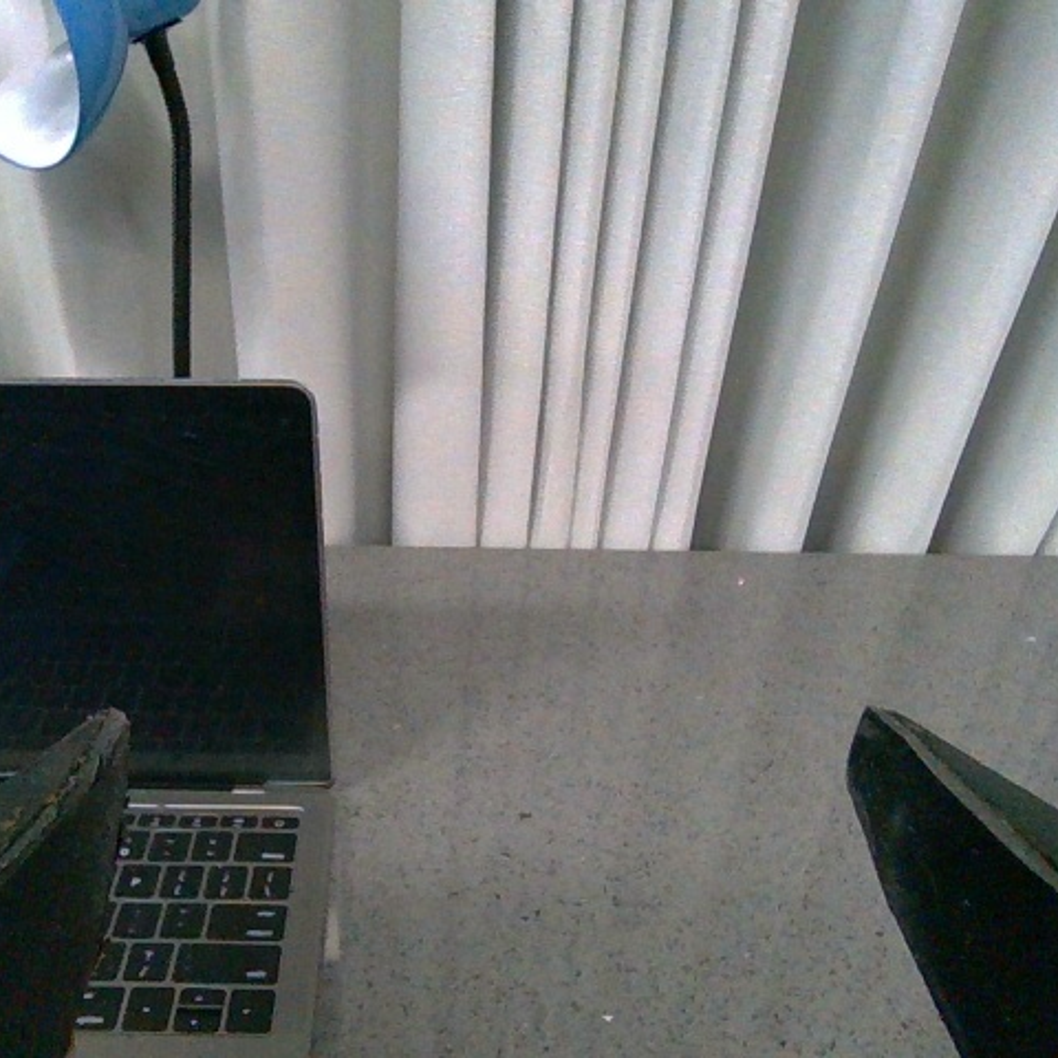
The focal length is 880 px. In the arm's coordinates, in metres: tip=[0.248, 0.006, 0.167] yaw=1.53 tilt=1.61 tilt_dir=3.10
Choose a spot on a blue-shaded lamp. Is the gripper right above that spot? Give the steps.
Blue-shaded lamp: at (31, 69)
Where the gripper would land: below the image
Offset right in the image ≈ -0.158 m
Offset up in the image ≈ 0.320 m
Image right, in the arm's axes = (cos(yaw), sin(yaw)) = (cos(1.53), sin(1.53)) = (0.041, 0.999)
Image up, in the arm's axes = (-sin(yaw), cos(yaw)) = (-0.999, 0.041)
Move = offset right × image right + offset up × image up = -0.158 × (0.041, 0.999) + 0.320 × (-0.999, 0.041) = (-0.326, -0.145) m
Goal = tip + move = (0.248, 0.006) + (-0.326, -0.145) = (-0.078, -0.139) m
Length of the move = √((-0.326)² + (-0.145)²) = 0.357 m
Lined up (within 0.02 m)? 0.357 ≥ 0.02, so no
